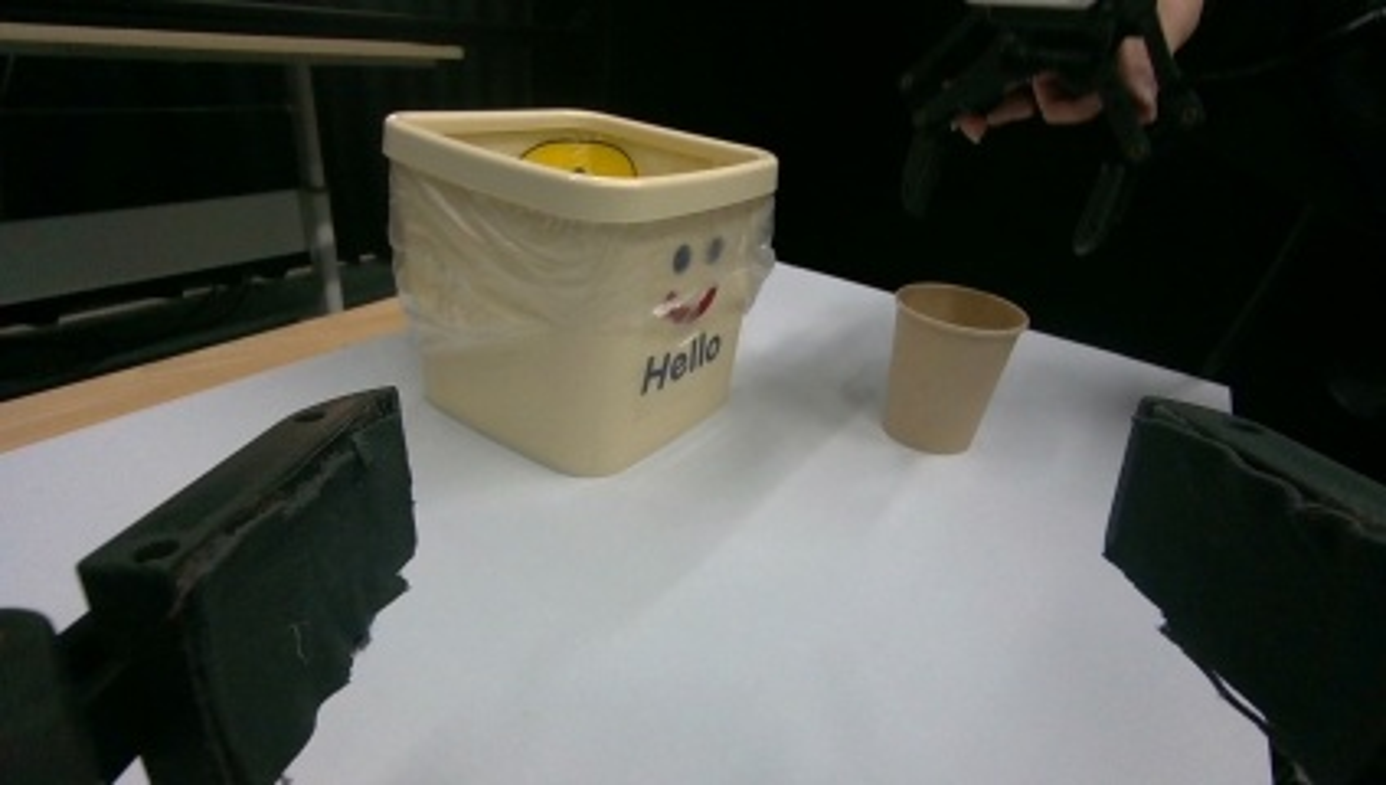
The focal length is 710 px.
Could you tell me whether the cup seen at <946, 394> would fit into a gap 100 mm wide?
yes
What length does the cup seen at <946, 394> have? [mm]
Roughly 100 mm at its longest.
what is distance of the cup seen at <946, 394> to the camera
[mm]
Around 385 mm.
